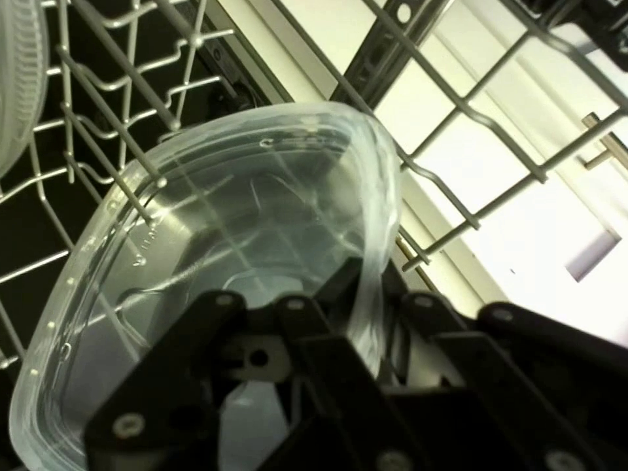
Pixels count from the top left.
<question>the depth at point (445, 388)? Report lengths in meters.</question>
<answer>0.100 meters, roughly.</answer>
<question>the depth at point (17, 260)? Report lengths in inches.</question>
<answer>About 11.7 inches from the camera.</answer>
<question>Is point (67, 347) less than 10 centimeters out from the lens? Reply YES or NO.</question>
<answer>NO</answer>
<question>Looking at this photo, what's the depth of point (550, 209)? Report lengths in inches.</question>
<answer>It's 16.4 inches away.</answer>
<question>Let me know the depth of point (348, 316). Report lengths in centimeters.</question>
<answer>Its depth is about 12.3 centimeters.</answer>
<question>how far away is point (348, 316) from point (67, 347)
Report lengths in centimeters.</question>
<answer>Around 12.7 centimeters, point to point.</answer>
